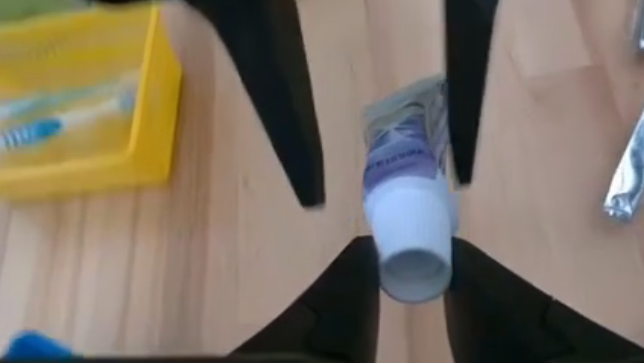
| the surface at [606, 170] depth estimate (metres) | 0.256 |
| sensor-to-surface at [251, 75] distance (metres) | 0.121 |
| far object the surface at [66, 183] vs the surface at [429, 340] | surface at [66, 183] |
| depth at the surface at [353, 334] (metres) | 0.066 |
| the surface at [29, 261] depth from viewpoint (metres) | 0.330 |
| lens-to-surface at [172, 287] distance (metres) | 0.296 |
